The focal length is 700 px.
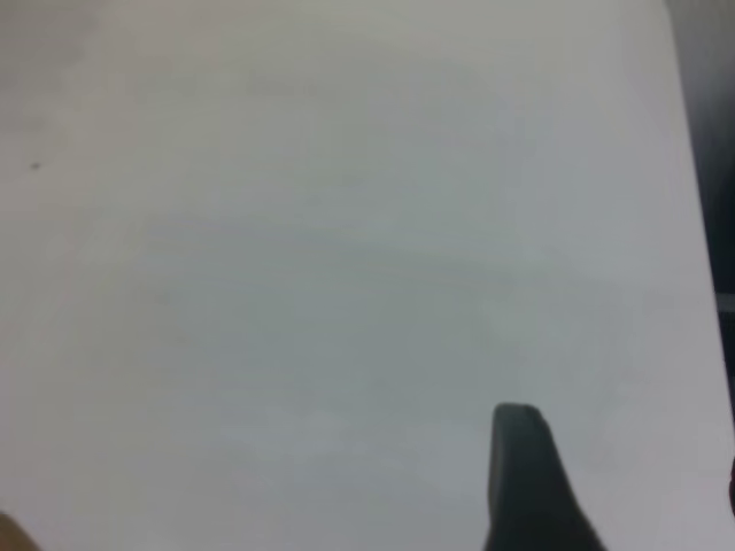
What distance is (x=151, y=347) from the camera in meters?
0.461

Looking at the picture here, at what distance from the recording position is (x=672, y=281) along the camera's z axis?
0.518 m

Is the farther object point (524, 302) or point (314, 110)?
point (314, 110)

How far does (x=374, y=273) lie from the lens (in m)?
0.503

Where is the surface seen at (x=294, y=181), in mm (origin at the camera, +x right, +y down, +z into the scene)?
(-52, -77, 540)

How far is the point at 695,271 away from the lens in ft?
1.719

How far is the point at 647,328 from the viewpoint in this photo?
49.5cm

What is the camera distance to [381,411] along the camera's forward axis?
450 millimetres

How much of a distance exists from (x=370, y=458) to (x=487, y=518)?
0.078m

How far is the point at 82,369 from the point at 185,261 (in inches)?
3.95

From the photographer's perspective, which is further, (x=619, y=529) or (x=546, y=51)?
(x=546, y=51)

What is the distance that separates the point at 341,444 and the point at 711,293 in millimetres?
295

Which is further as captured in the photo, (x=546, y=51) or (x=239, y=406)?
(x=546, y=51)

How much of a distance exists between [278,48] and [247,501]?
389mm

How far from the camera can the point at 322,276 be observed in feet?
1.636

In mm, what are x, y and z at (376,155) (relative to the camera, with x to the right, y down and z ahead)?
(12, -101, 560)

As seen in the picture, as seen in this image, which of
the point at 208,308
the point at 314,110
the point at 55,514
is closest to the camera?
the point at 55,514

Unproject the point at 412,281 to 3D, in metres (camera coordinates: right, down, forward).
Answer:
(0.037, 0.000, 0.501)

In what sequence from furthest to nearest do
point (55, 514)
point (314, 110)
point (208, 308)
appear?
point (314, 110), point (208, 308), point (55, 514)

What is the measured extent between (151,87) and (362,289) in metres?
0.254

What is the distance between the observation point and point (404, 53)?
62.4 cm

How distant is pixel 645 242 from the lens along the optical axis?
0.535 metres

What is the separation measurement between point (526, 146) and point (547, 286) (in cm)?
13.4
